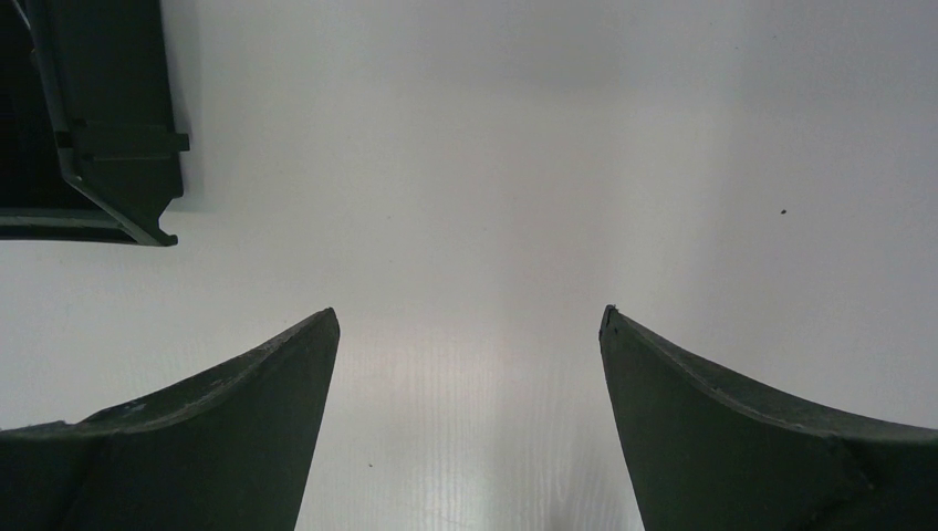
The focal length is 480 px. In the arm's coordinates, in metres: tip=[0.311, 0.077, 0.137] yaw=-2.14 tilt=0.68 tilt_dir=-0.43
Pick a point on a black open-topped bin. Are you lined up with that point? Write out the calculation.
Black open-topped bin: at (92, 144)
Spot straight below the gripper: (495, 247)
Gap right in the image ≈ -0.174 m
Gap up in the image ≈ 0.056 m
Image right, in the arm's axes = (cos(yaw), sin(yaw)) = (cos(-2.14), sin(-2.14)) = (-0.539, -0.842)
Image up, in the arm's axes = (-sin(yaw), cos(yaw)) = (0.842, -0.539)
Move = gap right · image right + gap up · image up = -0.174 · (-0.539, -0.842) + 0.056 · (0.842, -0.539) = (0.141, 0.116) m
New position = tip + move = (0.311, 0.077) + (0.141, 0.116) = (0.452, 0.193) m
Distance to move = √(0.141² + 0.116²) = 0.183 m
Lined up (within 0.02 m)? 0.183 ≥ 0.02, so no
